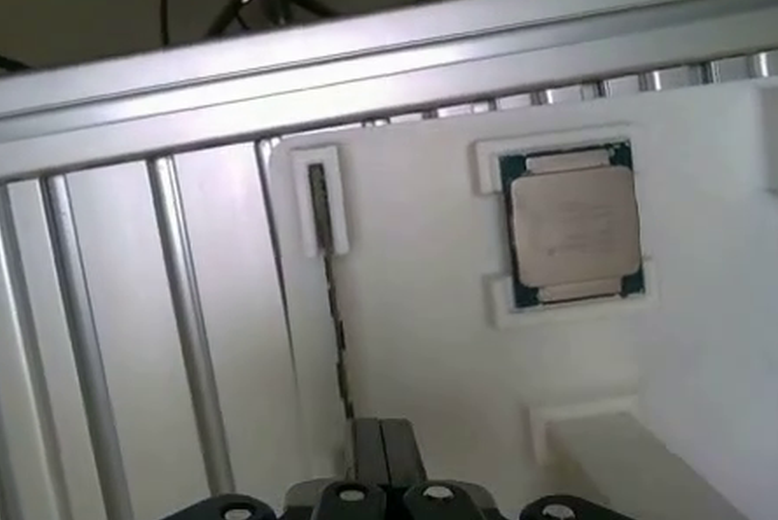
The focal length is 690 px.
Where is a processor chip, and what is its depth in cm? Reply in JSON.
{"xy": [572, 224], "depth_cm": 22.9}
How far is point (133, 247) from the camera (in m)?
0.248
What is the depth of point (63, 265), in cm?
24.9
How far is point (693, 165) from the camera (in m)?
0.242
